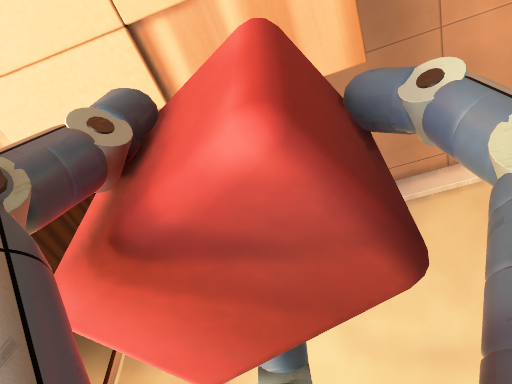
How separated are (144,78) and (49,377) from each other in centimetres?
24.7

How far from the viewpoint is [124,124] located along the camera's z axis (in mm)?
102

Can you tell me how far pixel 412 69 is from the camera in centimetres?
10.0

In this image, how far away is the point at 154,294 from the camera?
0.085 m

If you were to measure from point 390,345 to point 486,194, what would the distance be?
0.584 metres

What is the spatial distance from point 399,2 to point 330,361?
93.0 cm

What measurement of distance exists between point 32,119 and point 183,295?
0.265 meters

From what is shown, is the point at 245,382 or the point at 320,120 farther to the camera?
the point at 245,382

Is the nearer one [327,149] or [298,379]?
[327,149]

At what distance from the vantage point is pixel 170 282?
0.082 metres

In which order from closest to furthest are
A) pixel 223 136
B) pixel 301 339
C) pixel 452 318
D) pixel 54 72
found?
pixel 223 136, pixel 301 339, pixel 54 72, pixel 452 318

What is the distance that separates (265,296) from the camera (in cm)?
8.5

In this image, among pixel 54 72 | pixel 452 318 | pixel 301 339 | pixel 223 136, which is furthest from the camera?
pixel 452 318

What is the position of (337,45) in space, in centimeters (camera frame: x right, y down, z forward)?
(5.6, -10.0, 26.4)

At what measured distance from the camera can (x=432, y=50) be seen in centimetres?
106.3

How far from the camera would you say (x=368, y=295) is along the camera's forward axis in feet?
0.280

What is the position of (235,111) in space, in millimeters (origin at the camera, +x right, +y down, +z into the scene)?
(-4, -14, 66)

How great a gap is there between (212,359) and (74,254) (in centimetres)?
4.4

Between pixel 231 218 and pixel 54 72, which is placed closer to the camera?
pixel 231 218

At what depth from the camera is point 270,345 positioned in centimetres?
9.7

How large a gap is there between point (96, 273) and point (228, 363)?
4.4 centimetres

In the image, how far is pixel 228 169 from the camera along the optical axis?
0.214ft

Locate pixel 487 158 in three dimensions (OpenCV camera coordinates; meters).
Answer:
(0.045, -0.007, 0.075)
